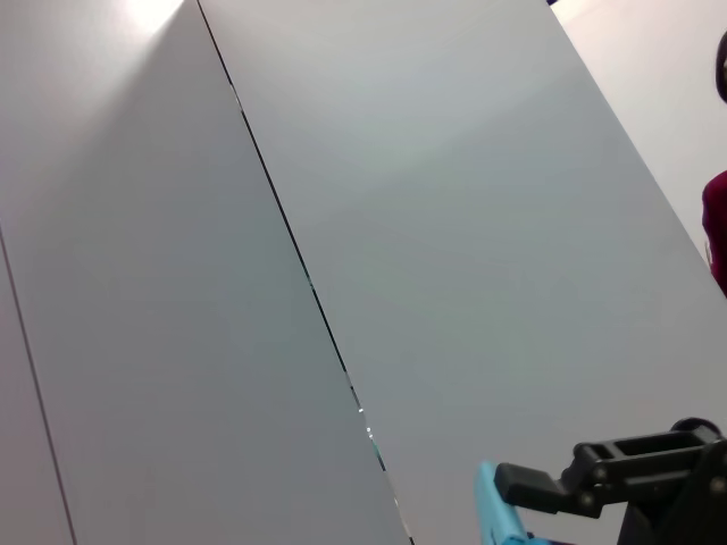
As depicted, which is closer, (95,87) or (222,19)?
(95,87)

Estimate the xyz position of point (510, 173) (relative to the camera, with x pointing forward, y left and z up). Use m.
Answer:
(0.793, -0.177, 0.117)

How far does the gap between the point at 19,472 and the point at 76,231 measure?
24.1 centimetres

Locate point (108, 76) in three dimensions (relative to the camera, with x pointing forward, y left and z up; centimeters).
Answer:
(78.6, 27.8, 22.4)

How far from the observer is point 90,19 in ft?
2.71

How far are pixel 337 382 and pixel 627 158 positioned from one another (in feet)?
1.35

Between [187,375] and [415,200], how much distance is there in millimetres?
351

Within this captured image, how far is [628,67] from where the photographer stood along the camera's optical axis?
2.49 m

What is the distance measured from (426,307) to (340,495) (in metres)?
0.24

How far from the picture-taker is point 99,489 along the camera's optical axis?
54.1 cm

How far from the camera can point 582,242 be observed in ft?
2.42

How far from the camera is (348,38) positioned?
0.94 m

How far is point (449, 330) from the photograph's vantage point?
0.79 m

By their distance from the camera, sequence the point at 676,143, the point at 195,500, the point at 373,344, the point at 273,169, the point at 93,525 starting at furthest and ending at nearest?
the point at 676,143
the point at 273,169
the point at 373,344
the point at 195,500
the point at 93,525

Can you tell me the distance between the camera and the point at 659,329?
2.252 ft

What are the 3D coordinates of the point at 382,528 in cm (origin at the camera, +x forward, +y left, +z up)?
(77.3, -2.9, -28.2)

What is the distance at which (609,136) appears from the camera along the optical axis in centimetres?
75.1

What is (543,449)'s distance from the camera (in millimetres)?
720

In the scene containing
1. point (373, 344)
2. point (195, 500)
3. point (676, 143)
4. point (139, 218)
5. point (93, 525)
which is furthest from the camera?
point (676, 143)

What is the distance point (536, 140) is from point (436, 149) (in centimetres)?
12.3

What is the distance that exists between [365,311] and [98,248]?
32.7cm

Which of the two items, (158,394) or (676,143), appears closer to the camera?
(158,394)

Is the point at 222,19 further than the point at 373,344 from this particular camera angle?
Yes
